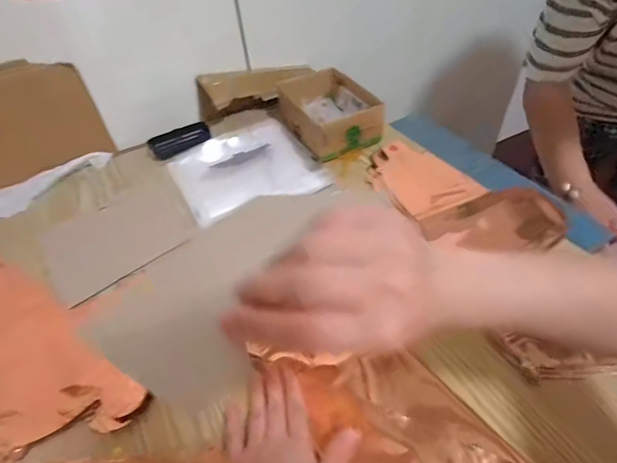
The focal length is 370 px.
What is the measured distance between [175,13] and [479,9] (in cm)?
86.1

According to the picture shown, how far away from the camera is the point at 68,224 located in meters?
0.573

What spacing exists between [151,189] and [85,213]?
0.342 feet

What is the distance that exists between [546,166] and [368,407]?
2.139 ft

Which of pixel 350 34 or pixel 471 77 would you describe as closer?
pixel 471 77

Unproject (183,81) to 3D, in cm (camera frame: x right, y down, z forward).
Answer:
(-24.0, -28.9, 71.9)

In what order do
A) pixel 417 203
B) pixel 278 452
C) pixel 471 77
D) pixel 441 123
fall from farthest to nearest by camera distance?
pixel 441 123 → pixel 471 77 → pixel 417 203 → pixel 278 452

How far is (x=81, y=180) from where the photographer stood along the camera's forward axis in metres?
0.641

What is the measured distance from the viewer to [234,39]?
2.334ft

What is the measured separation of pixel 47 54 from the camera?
594 mm

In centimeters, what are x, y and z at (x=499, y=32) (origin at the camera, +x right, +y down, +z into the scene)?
(53.0, -55.2, 103.8)

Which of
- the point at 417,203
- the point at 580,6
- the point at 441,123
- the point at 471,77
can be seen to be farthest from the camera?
the point at 441,123

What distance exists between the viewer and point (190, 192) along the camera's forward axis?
1.948ft

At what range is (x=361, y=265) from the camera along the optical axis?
161 mm

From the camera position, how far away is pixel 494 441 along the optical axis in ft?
1.089

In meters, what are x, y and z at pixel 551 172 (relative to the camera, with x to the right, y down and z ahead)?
(0.484, -0.118, 0.743)

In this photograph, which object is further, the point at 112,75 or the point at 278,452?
the point at 112,75

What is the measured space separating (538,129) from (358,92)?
364 mm

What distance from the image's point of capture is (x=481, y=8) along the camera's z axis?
1.055 m

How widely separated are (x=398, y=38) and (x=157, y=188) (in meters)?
1.144

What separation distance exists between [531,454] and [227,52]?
0.757m

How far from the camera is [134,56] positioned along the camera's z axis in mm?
666

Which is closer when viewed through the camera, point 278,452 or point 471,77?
point 278,452
